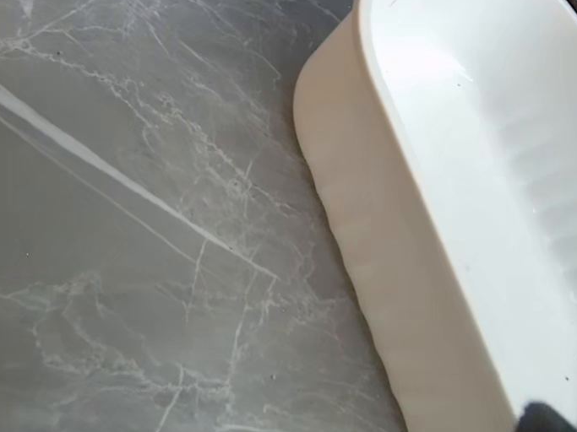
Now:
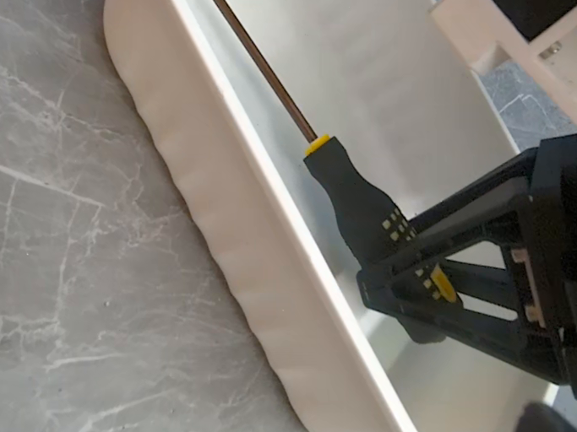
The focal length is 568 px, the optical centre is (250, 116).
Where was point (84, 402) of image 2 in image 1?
out of view
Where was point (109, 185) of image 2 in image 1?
[284, 258]
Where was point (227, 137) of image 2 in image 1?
[416, 233]
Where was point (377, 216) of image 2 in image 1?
moved
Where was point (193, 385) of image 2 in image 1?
out of view
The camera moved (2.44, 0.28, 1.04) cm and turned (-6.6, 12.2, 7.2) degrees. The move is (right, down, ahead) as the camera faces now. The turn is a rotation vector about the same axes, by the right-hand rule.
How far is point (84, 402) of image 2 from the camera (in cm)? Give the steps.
Same point in image 1: out of view, so can't triangulate
Depth by eye ≈ 18.6 cm
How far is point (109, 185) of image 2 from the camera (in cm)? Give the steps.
Same point in image 1: (284, 258)
Lens distortion: small, but non-square pixels can throw off triangulation
Depth by eye ≈ 21.9 cm
